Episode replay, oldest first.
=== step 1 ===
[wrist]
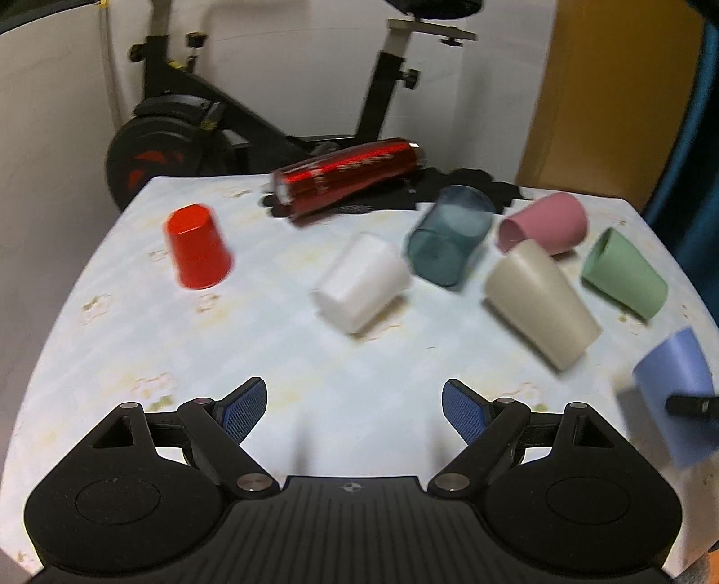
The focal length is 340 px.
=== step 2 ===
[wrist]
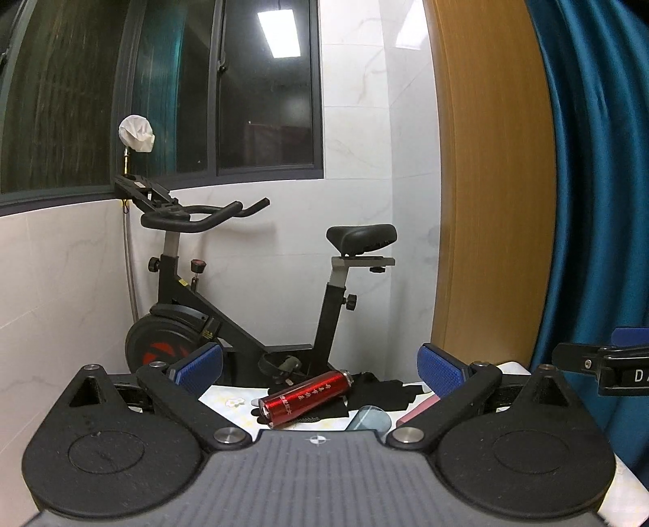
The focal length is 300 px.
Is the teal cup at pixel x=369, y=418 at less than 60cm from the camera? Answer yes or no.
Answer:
Yes.
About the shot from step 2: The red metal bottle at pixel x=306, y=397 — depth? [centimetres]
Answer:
55.3cm or so.
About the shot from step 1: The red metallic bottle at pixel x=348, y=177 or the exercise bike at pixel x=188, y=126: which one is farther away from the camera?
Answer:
I think the exercise bike.
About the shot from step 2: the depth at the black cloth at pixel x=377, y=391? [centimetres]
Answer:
Roughly 62.9cm from the viewpoint.
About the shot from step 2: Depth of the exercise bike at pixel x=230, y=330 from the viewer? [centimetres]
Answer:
101.2cm from the camera.
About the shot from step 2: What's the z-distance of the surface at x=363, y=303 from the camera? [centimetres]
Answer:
I'd say 129.1cm.
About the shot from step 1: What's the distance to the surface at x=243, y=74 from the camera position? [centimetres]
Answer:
Approximately 83.4cm.
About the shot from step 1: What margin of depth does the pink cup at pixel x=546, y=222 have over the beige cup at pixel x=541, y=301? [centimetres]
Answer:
My estimate is 7.0cm.
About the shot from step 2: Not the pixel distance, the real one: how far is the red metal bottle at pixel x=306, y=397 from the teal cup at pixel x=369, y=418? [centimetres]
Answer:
Estimated: 13.7cm.
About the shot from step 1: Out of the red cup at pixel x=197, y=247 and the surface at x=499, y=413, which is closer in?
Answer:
The surface at x=499, y=413 sits closer.
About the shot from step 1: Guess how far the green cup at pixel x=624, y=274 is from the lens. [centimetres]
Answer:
Maybe 28.0cm.
